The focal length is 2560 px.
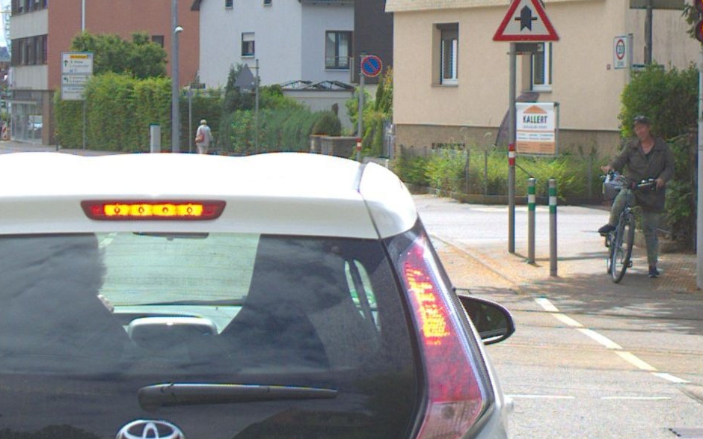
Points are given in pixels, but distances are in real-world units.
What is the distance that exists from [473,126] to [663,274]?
29.7m

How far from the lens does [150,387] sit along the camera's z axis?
5.12 metres

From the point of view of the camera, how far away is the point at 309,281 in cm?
517

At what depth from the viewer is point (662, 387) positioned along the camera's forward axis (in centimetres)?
1692

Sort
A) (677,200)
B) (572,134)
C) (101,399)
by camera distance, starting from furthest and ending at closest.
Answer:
(572,134) → (677,200) → (101,399)

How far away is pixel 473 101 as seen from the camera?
56.2 m

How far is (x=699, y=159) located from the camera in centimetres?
2633

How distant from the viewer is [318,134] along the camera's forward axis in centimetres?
7817

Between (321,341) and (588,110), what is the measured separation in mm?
47121

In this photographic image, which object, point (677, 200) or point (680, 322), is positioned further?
point (677, 200)

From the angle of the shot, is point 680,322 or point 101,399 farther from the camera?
point 680,322

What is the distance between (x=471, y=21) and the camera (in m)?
56.2

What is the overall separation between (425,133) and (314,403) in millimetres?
53391

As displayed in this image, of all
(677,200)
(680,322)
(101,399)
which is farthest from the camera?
(677,200)

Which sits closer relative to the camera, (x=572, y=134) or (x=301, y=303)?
(x=301, y=303)

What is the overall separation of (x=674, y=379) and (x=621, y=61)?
1324 inches

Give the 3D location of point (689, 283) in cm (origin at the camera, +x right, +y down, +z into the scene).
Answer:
(340, 64, 2591)

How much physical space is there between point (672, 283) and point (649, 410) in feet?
34.4

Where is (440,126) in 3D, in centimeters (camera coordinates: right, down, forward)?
(199, -209, 5764)

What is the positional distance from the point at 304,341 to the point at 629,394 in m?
11.5

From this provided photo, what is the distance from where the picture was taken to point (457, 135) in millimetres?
57046

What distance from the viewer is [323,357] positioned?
200 inches

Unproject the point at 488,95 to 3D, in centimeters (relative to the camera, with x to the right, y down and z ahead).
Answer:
(298, -268, 5563)
